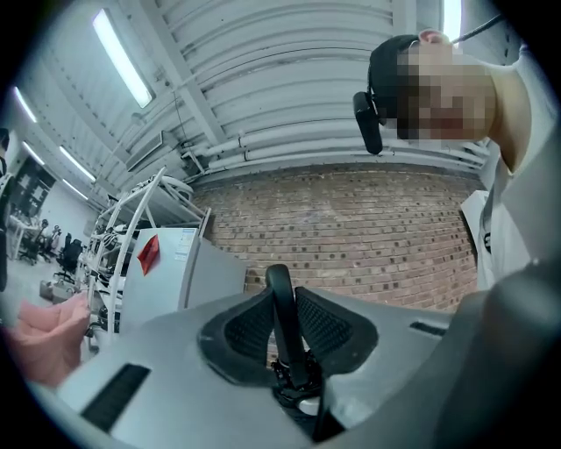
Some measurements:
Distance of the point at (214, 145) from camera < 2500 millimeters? Yep.
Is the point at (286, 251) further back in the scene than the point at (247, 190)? Nope.
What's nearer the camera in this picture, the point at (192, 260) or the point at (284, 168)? point at (192, 260)
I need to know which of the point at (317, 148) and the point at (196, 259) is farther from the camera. point at (317, 148)
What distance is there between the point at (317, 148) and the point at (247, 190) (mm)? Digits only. 834
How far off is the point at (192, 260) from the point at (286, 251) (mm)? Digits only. 669
